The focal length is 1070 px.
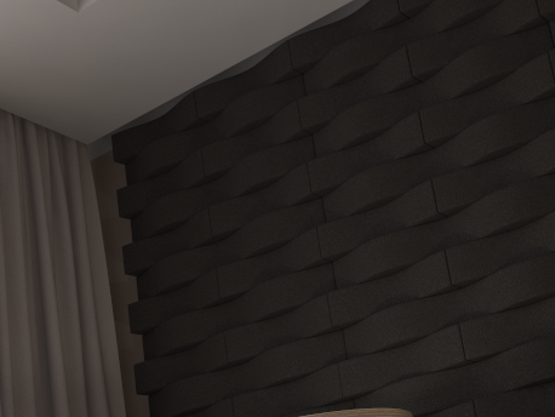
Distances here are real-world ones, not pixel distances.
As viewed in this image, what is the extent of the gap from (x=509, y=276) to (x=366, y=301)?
462mm

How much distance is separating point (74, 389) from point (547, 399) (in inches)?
59.8

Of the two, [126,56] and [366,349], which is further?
[126,56]

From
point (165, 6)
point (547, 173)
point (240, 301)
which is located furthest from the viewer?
point (240, 301)

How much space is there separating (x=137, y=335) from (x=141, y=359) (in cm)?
8

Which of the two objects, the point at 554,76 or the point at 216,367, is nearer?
the point at 554,76

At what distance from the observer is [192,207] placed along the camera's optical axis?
3422 millimetres

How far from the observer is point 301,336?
3033mm

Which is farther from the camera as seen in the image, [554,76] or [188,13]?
[188,13]

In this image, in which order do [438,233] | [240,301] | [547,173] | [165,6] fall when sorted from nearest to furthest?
1. [547,173]
2. [438,233]
3. [165,6]
4. [240,301]

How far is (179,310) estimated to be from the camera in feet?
11.1

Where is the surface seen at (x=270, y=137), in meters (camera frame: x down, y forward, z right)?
(-0.21, 3.26, -0.02)

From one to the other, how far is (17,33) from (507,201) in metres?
1.43

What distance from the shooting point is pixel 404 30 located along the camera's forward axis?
9.87ft

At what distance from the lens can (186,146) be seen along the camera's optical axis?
3.50m

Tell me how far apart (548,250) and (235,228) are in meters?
1.06

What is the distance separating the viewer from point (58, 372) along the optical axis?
3233 millimetres

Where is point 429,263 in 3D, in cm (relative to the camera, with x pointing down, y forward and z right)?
(14, 276, 40)

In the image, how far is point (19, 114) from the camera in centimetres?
352

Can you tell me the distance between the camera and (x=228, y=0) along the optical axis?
9.94 ft

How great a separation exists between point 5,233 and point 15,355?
387mm

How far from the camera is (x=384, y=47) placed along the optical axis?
9.91 feet

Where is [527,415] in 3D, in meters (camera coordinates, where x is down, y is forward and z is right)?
(0.50, 2.51, 0.60)
